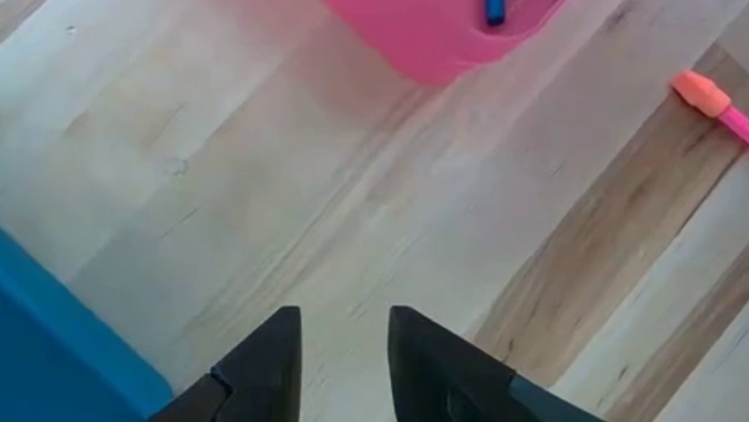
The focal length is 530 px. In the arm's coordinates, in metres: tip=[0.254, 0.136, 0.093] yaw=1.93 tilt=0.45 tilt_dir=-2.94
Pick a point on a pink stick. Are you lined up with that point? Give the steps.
Pink stick: at (735, 120)
Spot straight below the gripper: (311, 313)
Gap right in the picture ≈ 0.191 m
Gap up in the picture ≈ 0.084 m
Picture right, in the arm's axes = (cos(yaw), sin(yaw)) = (cos(1.93), sin(1.93)) = (-0.352, 0.936)
Picture up, in the arm's axes = (-sin(yaw), cos(yaw)) = (-0.936, -0.352)
Move = gap right × picture right + gap up × picture up = 0.191 × (-0.352, 0.936) + 0.084 × (-0.936, -0.352) = (-0.146, 0.149) m
New position = tip + move = (0.254, 0.136) + (-0.146, 0.149) = (0.108, 0.285) m
Distance to move = √((-0.146)² + 0.149²) = 0.209 m
Lined up (within 0.02 m)? 0.209 ≥ 0.02, so no
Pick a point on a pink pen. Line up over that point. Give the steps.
Pink pen: at (696, 88)
Spot straight below the gripper: (311, 313)
Gap right in the picture ≈ 0.171 m
Gap up in the picture ≈ 0.098 m
Picture right, in the arm's axes = (cos(yaw), sin(yaw)) = (cos(1.93), sin(1.93)) = (-0.352, 0.936)
Picture up, in the arm's axes = (-sin(yaw), cos(yaw)) = (-0.936, -0.352)
Move = gap right × picture right + gap up × picture up = 0.171 × (-0.352, 0.936) + 0.098 × (-0.936, -0.352) = (-0.152, 0.126) m
New position = tip + move = (0.254, 0.136) + (-0.152, 0.126) = (0.102, 0.262) m
Distance to move = √((-0.152)² + 0.126²) = 0.197 m
Lined up to begin with (within 0.02 m)? 0.197 ≥ 0.02, so no
